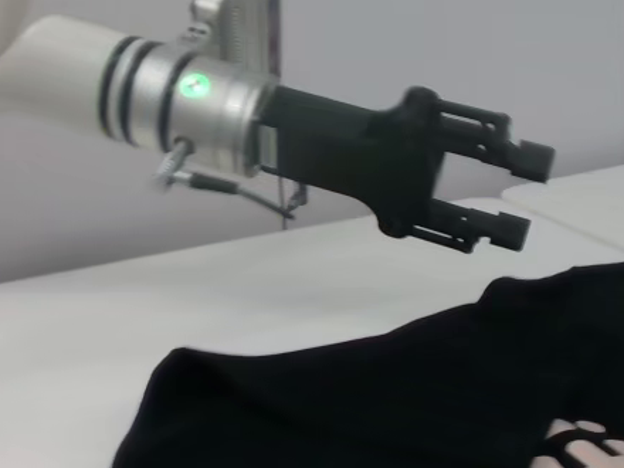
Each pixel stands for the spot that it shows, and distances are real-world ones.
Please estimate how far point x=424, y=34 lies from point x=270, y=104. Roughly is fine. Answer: around 373 mm
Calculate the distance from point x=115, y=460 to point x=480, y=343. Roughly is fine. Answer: around 229 mm
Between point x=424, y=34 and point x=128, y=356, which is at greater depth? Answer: point x=424, y=34
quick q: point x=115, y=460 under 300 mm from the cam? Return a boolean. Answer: false
